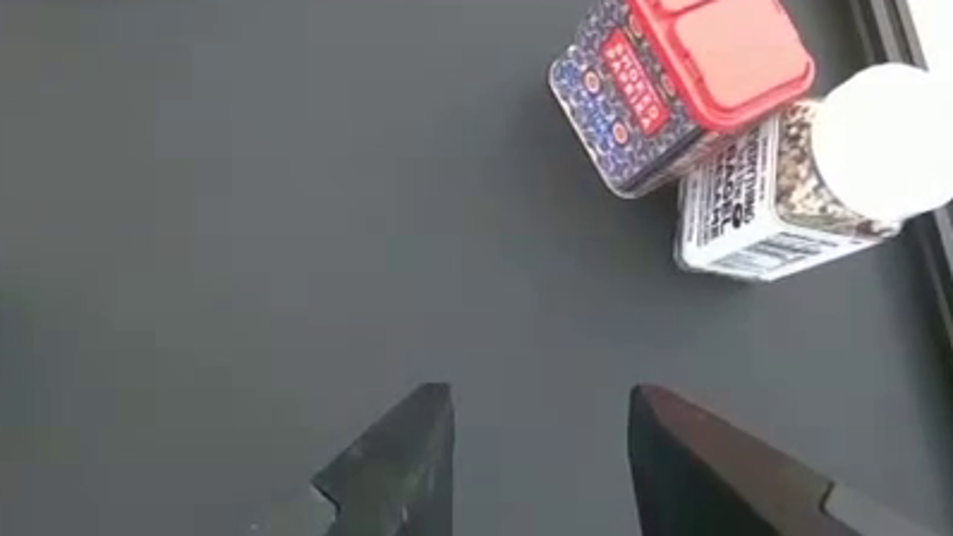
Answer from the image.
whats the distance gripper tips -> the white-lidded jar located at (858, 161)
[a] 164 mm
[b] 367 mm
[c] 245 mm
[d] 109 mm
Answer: [a]
